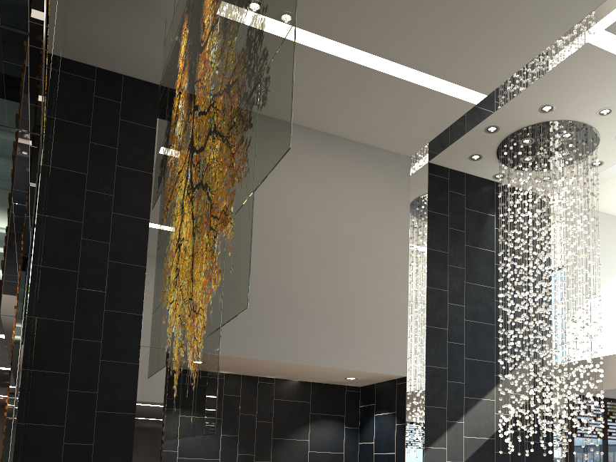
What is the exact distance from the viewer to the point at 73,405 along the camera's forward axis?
20.6 ft

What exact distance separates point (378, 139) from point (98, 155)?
3.63m

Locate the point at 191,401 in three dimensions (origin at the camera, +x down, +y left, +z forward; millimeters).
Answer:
(1002, 707, 3594)

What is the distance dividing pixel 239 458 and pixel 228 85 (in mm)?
5697

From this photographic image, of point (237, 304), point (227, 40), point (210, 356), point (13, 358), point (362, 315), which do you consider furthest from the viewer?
point (362, 315)

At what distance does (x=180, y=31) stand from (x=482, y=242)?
5.33 meters

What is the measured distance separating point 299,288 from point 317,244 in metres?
0.66

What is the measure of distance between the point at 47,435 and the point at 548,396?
5696 mm

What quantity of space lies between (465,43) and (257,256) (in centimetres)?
321

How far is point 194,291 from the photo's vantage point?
393 cm

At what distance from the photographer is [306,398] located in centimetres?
874

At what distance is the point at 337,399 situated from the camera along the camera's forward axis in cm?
893

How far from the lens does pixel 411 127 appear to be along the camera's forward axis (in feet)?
28.1

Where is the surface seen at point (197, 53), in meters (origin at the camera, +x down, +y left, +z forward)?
(-1.24, 0.80, 4.98)

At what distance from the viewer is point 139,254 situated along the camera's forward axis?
7.15m

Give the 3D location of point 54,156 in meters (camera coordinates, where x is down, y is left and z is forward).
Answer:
(-0.77, 2.75, 7.14)

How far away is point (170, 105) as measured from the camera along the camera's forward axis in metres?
5.94

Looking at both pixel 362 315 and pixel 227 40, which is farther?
pixel 362 315

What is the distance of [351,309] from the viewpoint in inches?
317

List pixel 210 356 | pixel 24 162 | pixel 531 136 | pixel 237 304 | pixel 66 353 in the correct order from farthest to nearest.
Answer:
pixel 531 136 → pixel 66 353 → pixel 210 356 → pixel 237 304 → pixel 24 162

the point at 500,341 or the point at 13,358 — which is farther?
the point at 500,341

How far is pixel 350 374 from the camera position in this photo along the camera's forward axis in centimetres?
811

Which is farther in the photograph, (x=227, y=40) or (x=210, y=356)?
(x=227, y=40)
